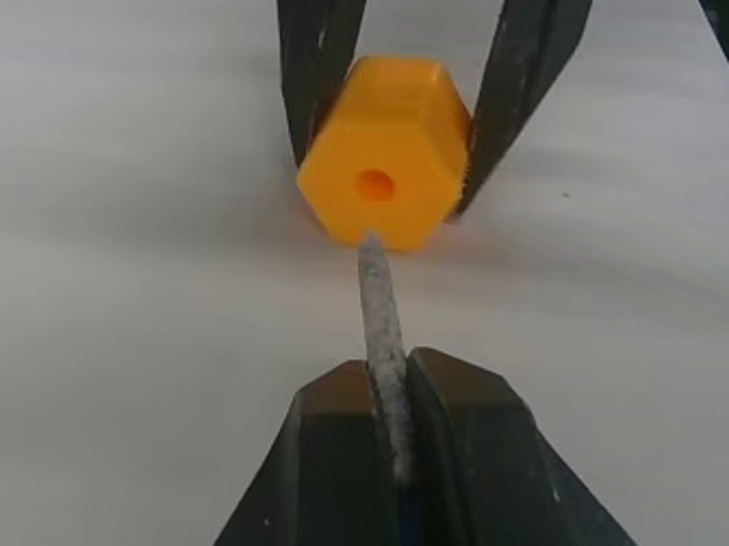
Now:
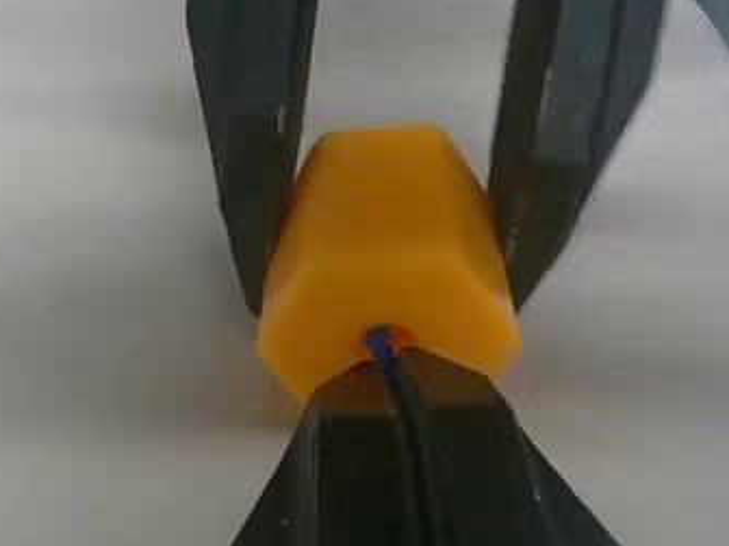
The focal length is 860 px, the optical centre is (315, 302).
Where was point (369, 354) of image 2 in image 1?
moved
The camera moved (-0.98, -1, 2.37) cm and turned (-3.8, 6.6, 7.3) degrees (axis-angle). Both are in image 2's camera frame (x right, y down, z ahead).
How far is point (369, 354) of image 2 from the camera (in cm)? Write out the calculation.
Same point in image 1: it moved, so can't triangulate
Depth: about 9.9 cm
